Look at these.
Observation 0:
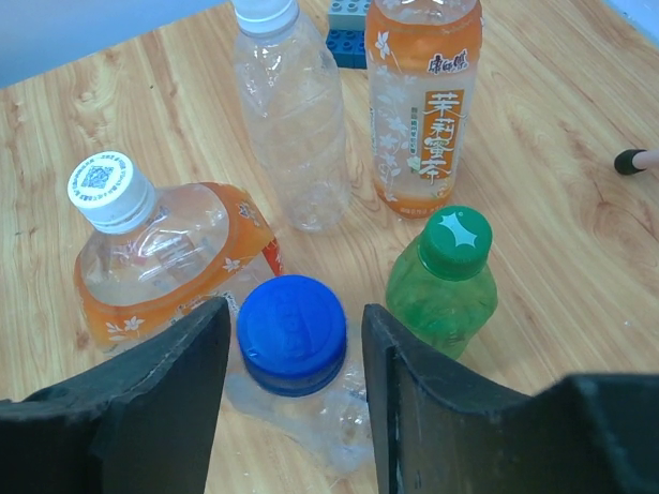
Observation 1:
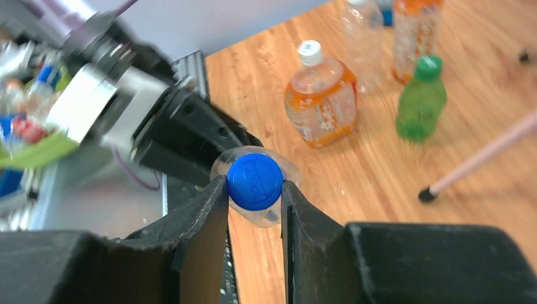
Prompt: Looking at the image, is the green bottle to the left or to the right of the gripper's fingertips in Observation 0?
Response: right

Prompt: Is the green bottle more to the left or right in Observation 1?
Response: right

